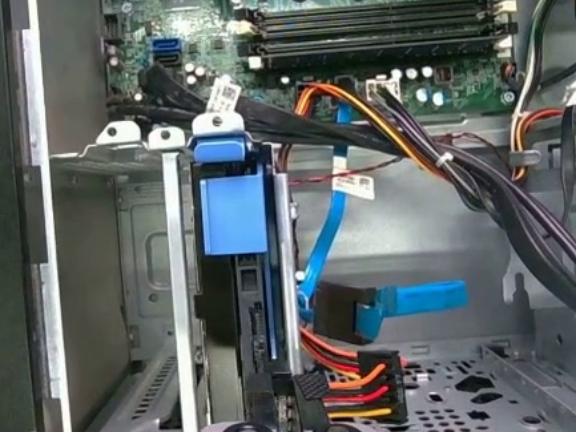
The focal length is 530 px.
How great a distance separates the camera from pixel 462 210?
342mm

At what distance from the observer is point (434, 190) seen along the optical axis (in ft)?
1.120

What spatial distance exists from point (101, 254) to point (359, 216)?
15.9 centimetres

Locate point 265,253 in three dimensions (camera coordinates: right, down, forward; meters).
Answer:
(-0.008, 0.013, 0.185)

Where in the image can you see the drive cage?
(136,271)

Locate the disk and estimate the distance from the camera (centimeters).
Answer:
(229, 219), 17.8 centimeters

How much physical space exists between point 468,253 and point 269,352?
0.649 ft

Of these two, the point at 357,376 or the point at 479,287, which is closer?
the point at 357,376

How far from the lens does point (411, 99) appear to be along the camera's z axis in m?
0.319

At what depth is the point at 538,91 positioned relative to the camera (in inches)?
12.84

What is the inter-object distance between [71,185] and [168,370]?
0.395 ft

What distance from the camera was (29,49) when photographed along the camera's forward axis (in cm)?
16.3

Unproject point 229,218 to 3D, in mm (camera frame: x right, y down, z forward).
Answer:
(-20, 1, 178)

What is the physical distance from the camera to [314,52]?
292 millimetres

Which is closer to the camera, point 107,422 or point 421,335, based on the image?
point 107,422

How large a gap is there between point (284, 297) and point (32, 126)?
10.3 cm

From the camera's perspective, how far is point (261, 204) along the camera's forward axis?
0.586 feet

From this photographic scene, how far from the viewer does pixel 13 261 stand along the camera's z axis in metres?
0.160

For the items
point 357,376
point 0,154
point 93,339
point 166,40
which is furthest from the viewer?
point 166,40
